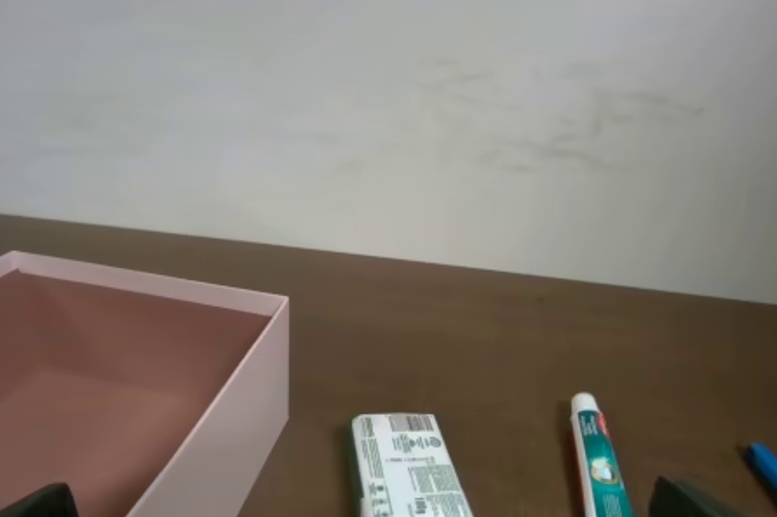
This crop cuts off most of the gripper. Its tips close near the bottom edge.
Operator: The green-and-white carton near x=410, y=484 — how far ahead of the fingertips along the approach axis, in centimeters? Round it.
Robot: 16 cm.
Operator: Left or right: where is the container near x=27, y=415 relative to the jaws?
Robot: Left.
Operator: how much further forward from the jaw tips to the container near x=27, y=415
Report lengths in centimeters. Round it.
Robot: 23 cm.
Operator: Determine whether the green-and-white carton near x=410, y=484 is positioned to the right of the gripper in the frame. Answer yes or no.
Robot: Yes.
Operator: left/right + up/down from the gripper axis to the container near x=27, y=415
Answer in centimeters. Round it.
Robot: 21 cm to the left, 14 cm down.
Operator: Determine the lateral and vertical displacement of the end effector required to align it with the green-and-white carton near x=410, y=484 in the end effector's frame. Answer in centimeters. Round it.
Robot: 3 cm to the right, 14 cm down.
